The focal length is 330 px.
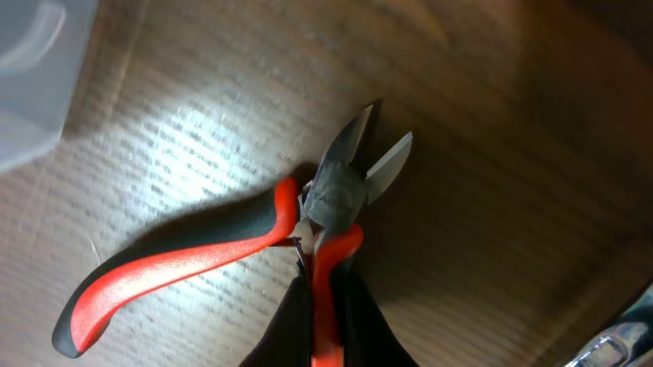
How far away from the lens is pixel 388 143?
3.18 inches

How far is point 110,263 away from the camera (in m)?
0.095

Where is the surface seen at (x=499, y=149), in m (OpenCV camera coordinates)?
(0.043, -0.008, 0.080)

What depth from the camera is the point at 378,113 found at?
7.9cm

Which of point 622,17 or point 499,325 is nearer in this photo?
point 622,17

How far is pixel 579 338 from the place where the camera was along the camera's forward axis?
9.8 cm

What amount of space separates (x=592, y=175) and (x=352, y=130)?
6.0cm

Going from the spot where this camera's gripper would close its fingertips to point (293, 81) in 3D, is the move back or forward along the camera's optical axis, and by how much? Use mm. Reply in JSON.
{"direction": "back", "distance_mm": 18}

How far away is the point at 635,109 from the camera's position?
74mm

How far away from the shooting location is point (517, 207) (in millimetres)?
85

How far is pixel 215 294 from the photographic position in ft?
0.331

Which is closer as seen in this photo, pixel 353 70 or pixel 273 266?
pixel 353 70

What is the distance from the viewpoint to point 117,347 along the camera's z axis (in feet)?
0.367

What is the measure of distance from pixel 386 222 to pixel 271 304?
0.143 ft

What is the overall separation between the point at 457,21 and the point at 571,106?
33 mm

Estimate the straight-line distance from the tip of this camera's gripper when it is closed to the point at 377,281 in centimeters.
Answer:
1.7

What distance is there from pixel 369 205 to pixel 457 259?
0.097 ft

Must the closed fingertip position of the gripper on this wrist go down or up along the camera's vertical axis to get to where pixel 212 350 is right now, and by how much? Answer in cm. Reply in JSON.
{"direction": "down", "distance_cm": 2.1}

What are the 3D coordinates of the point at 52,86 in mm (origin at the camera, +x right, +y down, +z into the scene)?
(-66, -23, 80)

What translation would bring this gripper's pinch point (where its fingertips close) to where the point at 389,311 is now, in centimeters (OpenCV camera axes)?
(2.0, 0.4, 0.4)

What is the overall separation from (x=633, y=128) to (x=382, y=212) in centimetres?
6.1

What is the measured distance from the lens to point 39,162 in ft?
0.292

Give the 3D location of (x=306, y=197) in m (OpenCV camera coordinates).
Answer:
(-0.004, 0.004, 0.085)

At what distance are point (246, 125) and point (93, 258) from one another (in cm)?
6.5
